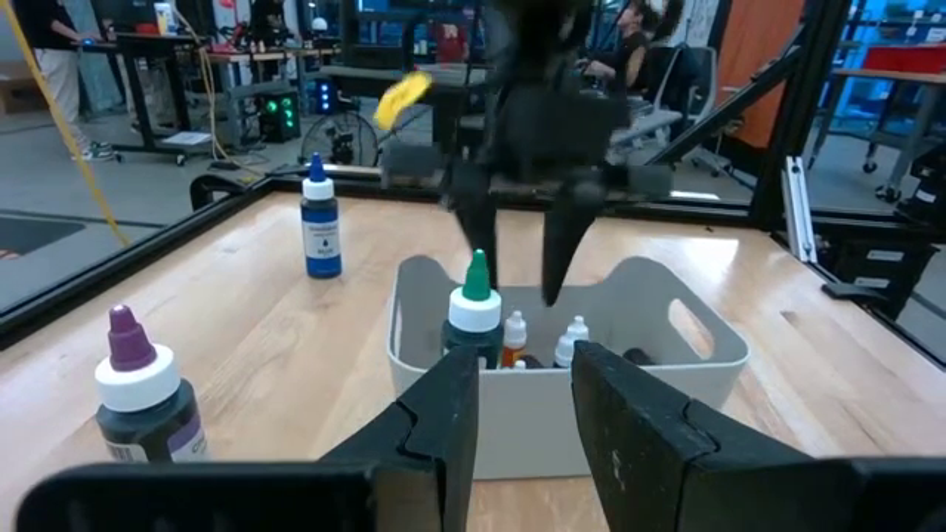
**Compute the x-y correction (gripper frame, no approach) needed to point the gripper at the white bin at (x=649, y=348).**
11.0 cm to the right and 10.9 cm down

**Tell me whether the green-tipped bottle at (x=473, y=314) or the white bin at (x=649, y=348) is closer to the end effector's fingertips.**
the green-tipped bottle

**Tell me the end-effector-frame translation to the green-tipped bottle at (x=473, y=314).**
1.2 cm to the left, 4.8 cm down and 12.3 cm forward

